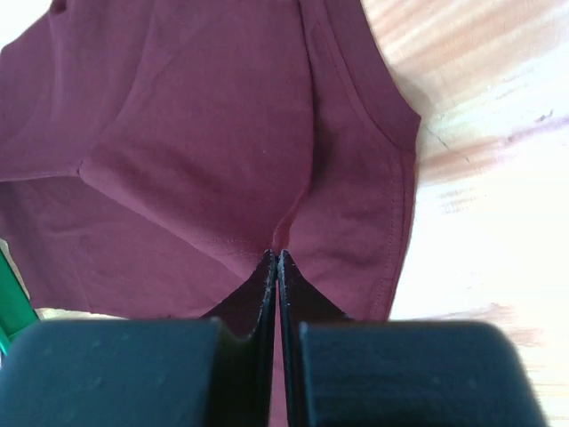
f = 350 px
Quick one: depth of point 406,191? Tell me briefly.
It's 192 millimeters away.
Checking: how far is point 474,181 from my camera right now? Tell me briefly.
Its depth is about 175 millimeters.
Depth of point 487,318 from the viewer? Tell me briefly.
It's about 193 millimeters away.
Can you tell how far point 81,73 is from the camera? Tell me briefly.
It's about 301 millimeters away.
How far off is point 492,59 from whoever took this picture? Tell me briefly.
That's 155 millimeters.
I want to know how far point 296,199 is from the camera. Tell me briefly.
I'd estimate 229 millimeters.
